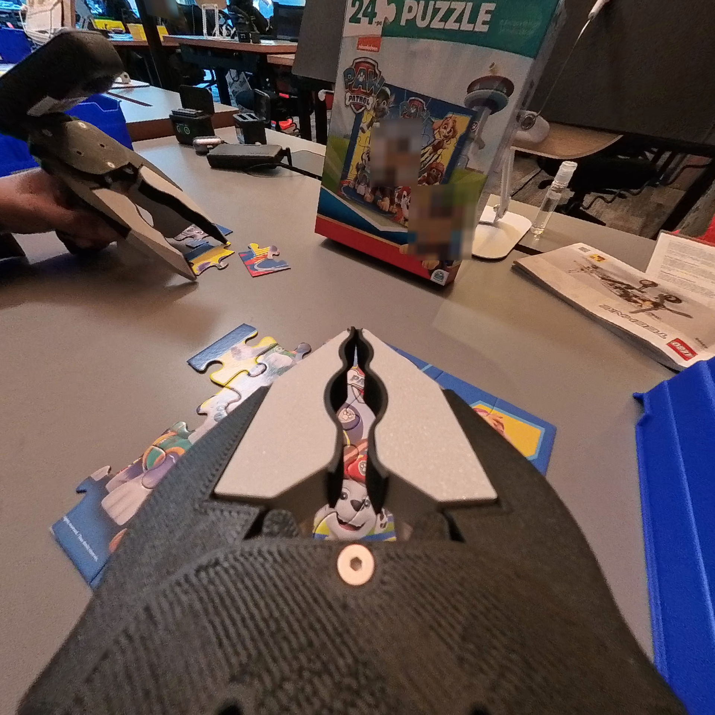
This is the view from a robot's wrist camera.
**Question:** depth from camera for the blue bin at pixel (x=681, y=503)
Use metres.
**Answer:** 0.165m

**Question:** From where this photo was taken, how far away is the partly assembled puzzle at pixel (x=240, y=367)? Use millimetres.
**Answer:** 242mm

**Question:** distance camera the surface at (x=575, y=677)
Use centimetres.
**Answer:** 3.9cm

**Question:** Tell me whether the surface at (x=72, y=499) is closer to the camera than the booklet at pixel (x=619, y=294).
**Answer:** yes

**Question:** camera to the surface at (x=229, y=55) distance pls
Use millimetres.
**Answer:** 2079mm

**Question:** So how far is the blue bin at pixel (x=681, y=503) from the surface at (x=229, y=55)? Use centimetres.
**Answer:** 308.4cm

